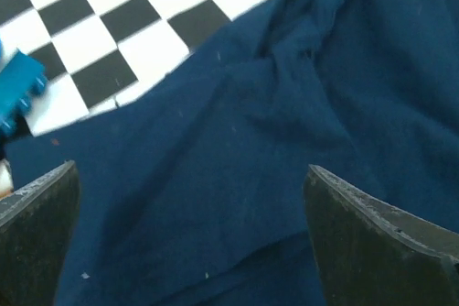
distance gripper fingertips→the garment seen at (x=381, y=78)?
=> Around 122 mm to the garment seen at (x=381, y=78).
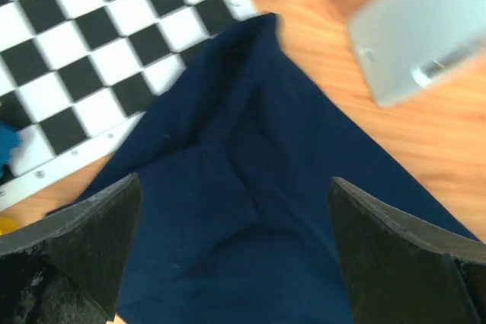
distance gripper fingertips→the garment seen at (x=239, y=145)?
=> Around 174 mm to the garment seen at (x=239, y=145).
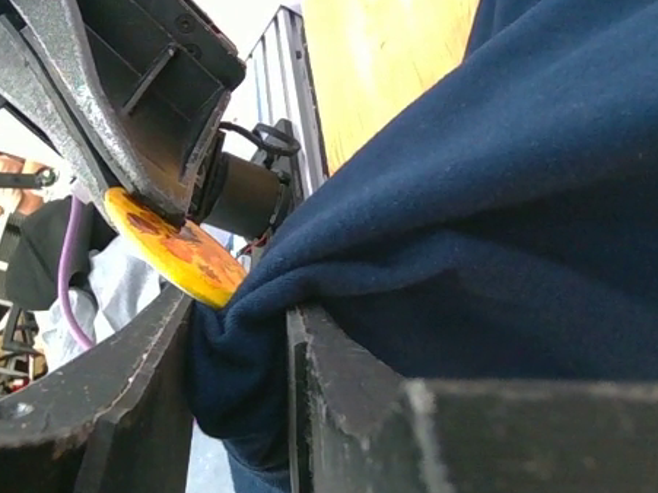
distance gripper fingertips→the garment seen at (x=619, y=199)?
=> Around 94 mm to the garment seen at (x=619, y=199).
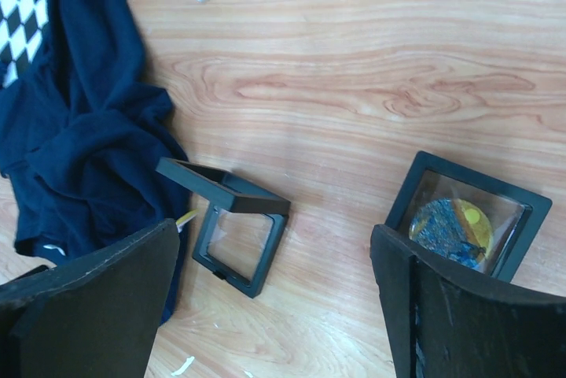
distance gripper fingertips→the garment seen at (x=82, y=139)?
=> Around 185 mm to the garment seen at (x=82, y=139).
